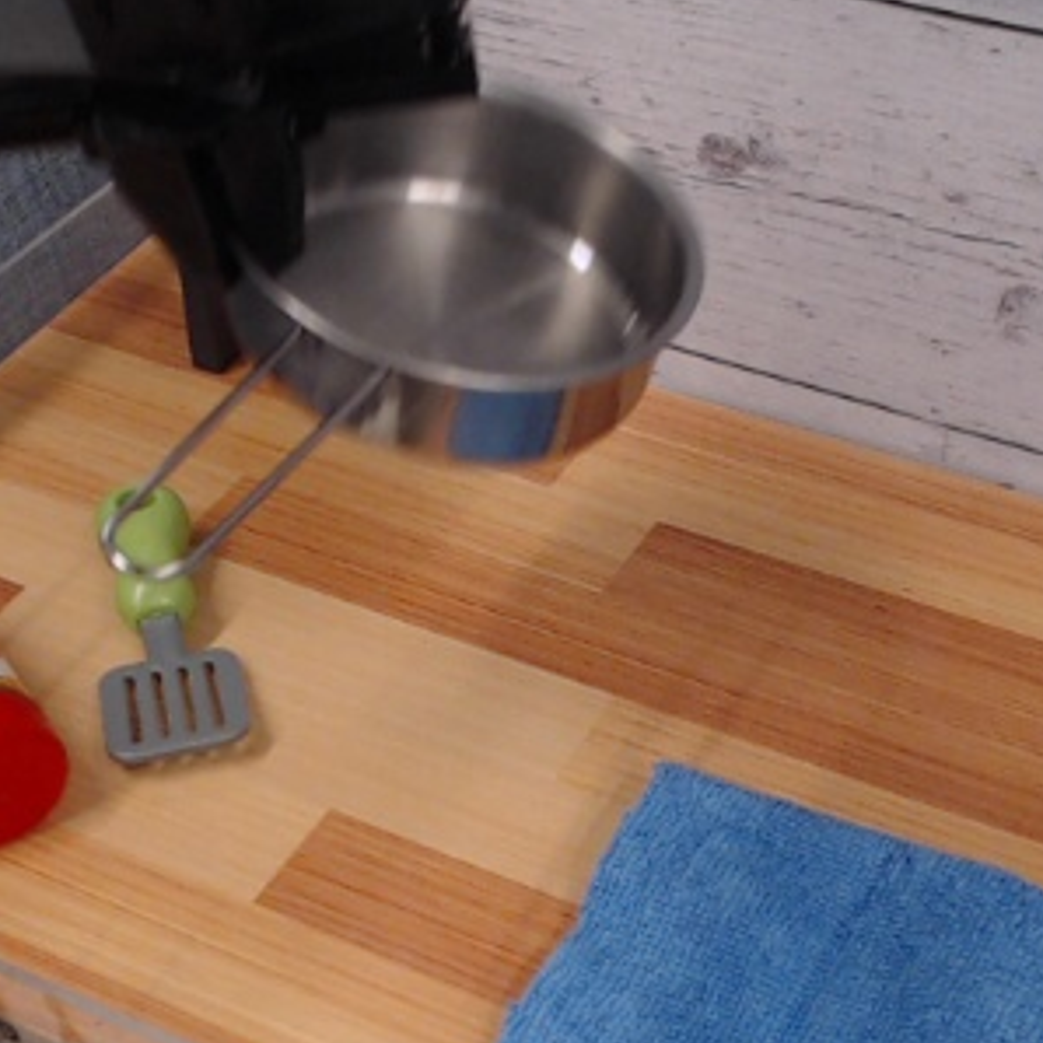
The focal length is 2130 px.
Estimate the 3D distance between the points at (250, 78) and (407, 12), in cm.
3.6
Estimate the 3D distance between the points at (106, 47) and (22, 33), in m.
0.020
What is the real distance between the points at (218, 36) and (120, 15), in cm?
1.7
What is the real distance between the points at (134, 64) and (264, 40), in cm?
2.3
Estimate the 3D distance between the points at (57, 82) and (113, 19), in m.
0.038
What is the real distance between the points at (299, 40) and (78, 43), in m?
0.038
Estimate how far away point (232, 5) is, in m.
0.353
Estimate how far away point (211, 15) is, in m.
0.355
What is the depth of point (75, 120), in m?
0.387
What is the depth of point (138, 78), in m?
0.367
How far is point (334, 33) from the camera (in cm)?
36.6
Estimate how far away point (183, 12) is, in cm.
35.3
